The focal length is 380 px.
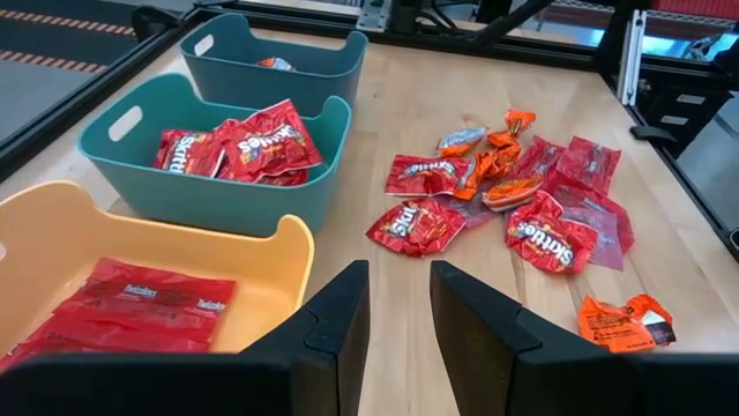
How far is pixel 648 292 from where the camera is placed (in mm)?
330

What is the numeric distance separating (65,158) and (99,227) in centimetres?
17.3

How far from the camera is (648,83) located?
0.677m

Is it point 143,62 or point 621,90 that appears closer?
point 143,62

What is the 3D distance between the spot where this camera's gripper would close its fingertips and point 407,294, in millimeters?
204

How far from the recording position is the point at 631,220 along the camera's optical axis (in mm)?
396

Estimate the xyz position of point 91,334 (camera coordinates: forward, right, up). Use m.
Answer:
(0.245, -0.186, -0.081)

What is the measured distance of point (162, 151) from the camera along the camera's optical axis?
347mm

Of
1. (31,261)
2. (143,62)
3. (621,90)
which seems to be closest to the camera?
(31,261)

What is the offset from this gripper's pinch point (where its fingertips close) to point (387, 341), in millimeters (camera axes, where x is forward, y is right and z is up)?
(168, 1, -77)

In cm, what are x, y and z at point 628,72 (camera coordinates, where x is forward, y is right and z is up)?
(60.7, 42.0, 22.9)

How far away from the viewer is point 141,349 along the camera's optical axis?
9.49 inches

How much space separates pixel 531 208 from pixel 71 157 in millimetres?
471

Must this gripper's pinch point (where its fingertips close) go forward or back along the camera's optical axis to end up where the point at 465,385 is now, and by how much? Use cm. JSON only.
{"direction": "back", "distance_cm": 3.0}

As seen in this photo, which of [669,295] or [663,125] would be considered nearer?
[669,295]

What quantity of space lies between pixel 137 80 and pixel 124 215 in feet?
0.857

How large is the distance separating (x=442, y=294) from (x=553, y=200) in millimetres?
320

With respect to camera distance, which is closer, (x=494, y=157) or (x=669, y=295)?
(x=669, y=295)

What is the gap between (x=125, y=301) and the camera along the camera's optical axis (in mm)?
268

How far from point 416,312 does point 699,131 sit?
30.01 inches

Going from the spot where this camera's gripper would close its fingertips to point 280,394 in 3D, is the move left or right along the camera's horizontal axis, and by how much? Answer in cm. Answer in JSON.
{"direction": "left", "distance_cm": 1.9}

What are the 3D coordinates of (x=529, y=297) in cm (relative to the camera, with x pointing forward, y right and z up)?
(31.6, 13.3, -7.3)

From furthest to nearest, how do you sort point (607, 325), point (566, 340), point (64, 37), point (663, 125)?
1. point (64, 37)
2. point (663, 125)
3. point (607, 325)
4. point (566, 340)

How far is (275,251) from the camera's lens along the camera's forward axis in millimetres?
266

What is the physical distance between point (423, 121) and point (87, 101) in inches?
16.14

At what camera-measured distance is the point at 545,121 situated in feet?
1.727

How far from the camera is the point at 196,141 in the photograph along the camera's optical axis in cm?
34.0
